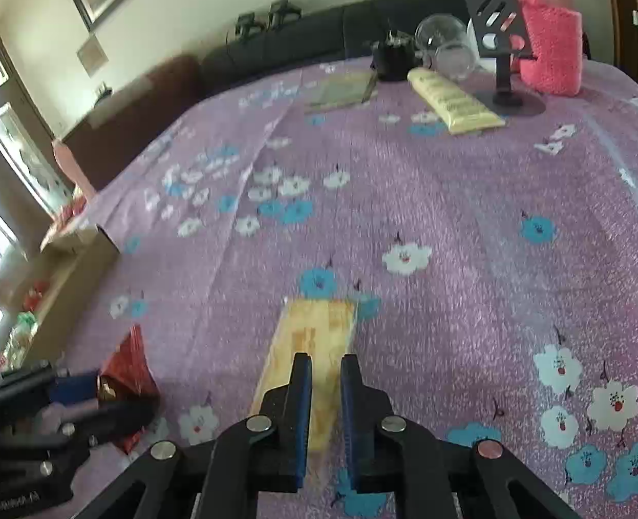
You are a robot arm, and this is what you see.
What is the true 3D distance from the yellow wafer packet seen at (316,329) to pixel (586,288)? [cm]
Answer:
13.6
Give me the range from the camera to the yellow wafer packet seen at (316,329). [cm]
Answer:
14.4
Depth-wise, which is further back, pixel (363,243) or pixel (361,496)?
Answer:
pixel (363,243)
How far back from the lens is pixel (484,87)? [cm]
Answer:
28.1
